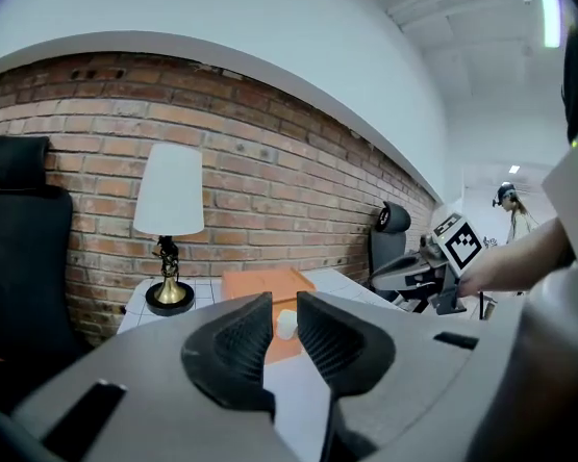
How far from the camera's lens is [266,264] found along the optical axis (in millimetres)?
613

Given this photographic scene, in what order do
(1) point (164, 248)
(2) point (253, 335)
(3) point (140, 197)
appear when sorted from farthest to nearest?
(1) point (164, 248) → (3) point (140, 197) → (2) point (253, 335)

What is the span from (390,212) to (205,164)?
34.44 inches

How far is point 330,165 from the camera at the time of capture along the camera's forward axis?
65.3 cm

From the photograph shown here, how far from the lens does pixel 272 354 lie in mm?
263

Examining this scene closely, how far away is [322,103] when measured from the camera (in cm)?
46.0

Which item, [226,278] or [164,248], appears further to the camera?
[226,278]

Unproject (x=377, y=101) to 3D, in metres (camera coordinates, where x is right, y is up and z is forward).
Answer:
(0.415, 0.580, 0.530)

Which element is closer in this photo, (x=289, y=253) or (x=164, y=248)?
(x=164, y=248)

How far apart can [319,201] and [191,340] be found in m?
0.664

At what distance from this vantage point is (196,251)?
46.5 centimetres

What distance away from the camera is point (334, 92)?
410 millimetres

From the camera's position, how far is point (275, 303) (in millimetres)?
390

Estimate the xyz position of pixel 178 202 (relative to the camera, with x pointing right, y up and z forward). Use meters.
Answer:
(-0.214, 0.052, 0.262)

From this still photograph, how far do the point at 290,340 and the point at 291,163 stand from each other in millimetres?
545

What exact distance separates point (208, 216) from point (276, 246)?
276 millimetres

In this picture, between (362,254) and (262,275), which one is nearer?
(262,275)

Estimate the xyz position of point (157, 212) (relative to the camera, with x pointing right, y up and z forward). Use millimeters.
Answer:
(-244, 30, 239)

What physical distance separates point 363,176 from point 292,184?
0.467 metres

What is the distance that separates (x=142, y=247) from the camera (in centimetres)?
37.2

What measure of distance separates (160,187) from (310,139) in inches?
21.74

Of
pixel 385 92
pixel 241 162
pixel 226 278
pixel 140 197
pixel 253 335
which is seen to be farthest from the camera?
pixel 385 92

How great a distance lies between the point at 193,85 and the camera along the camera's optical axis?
31.5 centimetres
